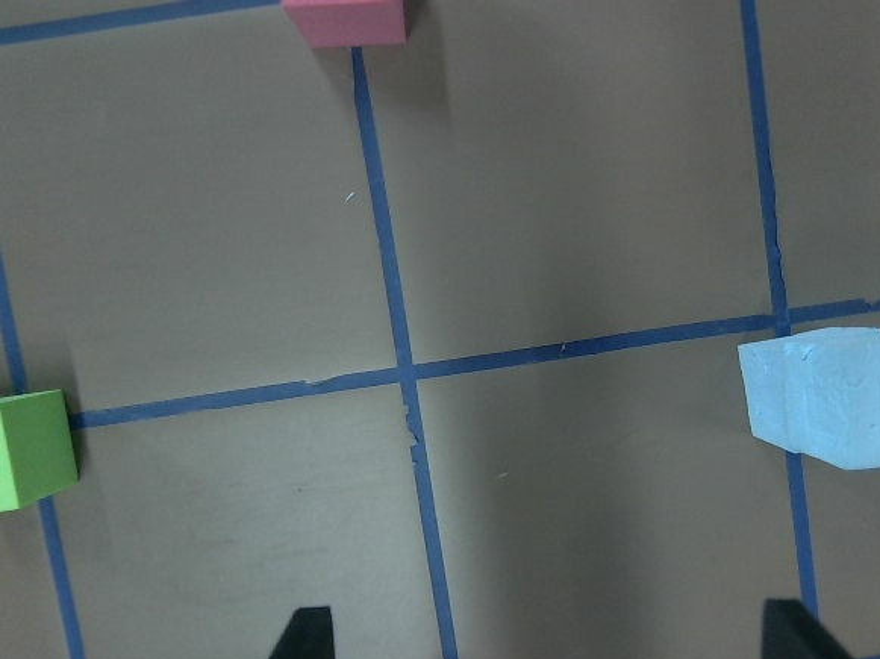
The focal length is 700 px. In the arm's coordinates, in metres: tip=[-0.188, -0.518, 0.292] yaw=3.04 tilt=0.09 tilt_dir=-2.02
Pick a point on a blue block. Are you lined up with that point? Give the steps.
Blue block: pixel (850, 397)
Going straight down, the gripper lands at: (499, 444)
Error right in the picture ≈ 0.162 m
Error up in the picture ≈ 0.034 m
Picture right, in the arm's axes = (cos(yaw), sin(yaw)) = (cos(3.04), sin(3.04)) = (-0.995, 0.101)
Picture up, in the arm's axes = (-sin(yaw), cos(yaw)) = (-0.101, -0.995)
Move = error right · picture right + error up · picture up = 0.162 · (-0.995, 0.101) + 0.034 · (-0.101, -0.995) = (-0.165, -0.017) m
Target = tip + move = (-0.188, -0.518) + (-0.165, -0.017) = (-0.353, -0.535) m
Distance to move = √((-0.165)² + (-0.017)²) = 0.166 m
Lined up (within 0.02 m)? 0.166 ≥ 0.02, so no
